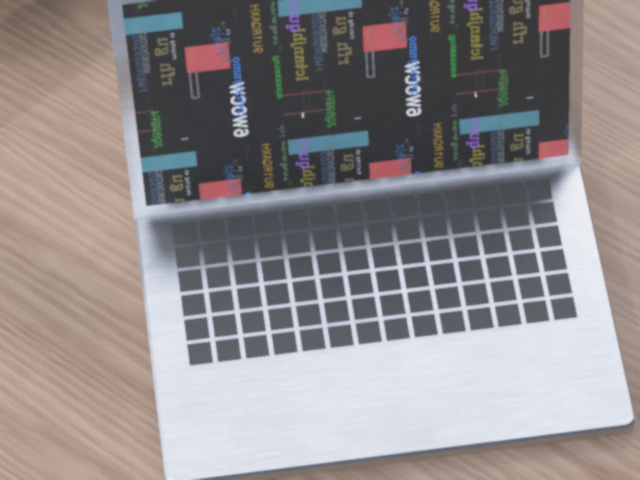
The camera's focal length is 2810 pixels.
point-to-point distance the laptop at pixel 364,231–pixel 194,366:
0.15 m
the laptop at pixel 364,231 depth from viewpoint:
1.93 m
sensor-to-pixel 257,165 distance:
1.92 m
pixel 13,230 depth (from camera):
1.95 m
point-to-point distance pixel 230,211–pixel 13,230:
0.15 m
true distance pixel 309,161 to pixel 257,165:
0.04 m
